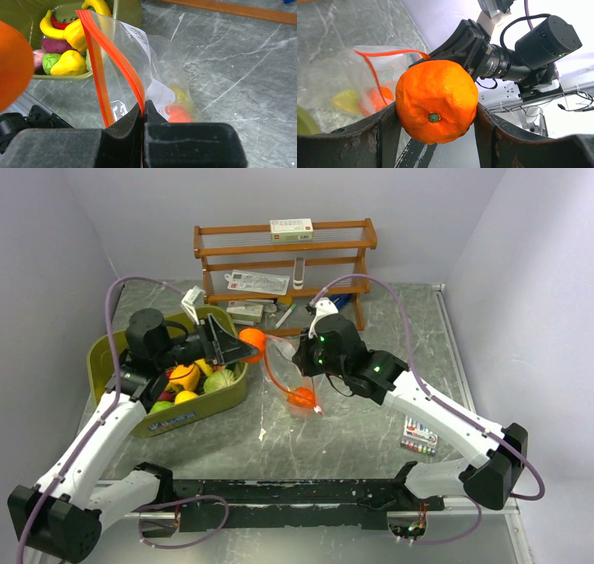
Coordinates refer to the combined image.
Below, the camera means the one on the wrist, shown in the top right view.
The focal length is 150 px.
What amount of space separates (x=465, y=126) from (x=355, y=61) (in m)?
0.429

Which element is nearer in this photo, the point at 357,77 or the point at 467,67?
the point at 467,67

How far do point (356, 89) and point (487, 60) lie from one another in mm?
361

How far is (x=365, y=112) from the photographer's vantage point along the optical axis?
407 millimetres

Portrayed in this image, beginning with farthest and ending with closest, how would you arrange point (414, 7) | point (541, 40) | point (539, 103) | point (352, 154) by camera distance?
point (539, 103) → point (414, 7) → point (541, 40) → point (352, 154)

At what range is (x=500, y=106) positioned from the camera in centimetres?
86.0

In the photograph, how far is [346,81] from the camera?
0.394 meters

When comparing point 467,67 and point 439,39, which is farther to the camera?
point 439,39

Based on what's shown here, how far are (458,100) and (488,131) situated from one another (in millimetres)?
27

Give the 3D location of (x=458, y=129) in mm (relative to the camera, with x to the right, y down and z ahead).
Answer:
(10, 33, 112)

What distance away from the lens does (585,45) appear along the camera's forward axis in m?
0.633

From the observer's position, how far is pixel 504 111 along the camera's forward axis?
0.879 m

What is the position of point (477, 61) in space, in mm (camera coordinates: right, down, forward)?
(47, -34, 222)

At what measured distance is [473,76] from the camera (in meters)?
0.233

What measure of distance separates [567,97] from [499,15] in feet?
2.538

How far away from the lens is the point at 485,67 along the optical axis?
9.18 inches

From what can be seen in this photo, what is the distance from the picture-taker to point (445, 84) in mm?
103
